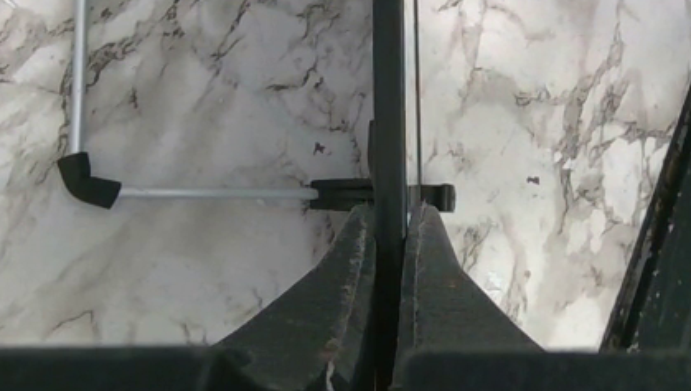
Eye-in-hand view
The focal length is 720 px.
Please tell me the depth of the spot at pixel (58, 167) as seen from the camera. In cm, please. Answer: 27.8 cm
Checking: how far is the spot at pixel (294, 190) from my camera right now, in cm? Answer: 32.4 cm
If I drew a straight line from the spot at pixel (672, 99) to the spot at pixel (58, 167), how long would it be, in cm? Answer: 39.3 cm
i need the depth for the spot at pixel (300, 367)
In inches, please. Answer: 2.9 in
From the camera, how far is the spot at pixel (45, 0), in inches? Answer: 11.1 in
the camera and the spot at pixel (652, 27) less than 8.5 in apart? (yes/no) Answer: no
